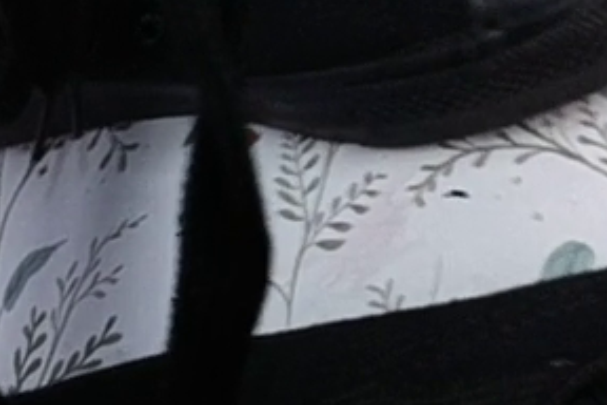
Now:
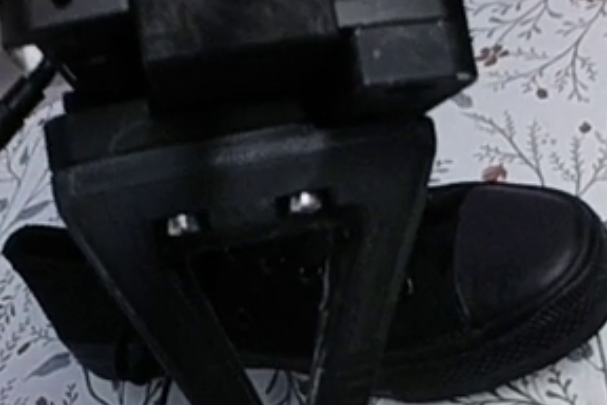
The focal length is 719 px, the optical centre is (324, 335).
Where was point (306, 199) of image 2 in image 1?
moved
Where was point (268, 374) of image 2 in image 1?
[187, 122]
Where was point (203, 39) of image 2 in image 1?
moved
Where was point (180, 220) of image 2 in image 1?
moved
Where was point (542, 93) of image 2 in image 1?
out of view
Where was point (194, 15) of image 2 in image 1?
moved
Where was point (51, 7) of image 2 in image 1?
moved
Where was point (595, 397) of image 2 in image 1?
out of view
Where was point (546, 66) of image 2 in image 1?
out of view
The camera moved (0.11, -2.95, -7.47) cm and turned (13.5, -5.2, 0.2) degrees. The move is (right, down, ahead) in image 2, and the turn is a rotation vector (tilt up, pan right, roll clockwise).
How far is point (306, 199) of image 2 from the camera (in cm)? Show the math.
Match in image 1: it moved, so can't triangulate
Estimated depth ≈ 12.1 cm
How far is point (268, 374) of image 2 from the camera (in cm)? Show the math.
Match in image 1: (187, 122)
Lens distortion: too large to triangulate
Estimated depth ≈ 29.5 cm
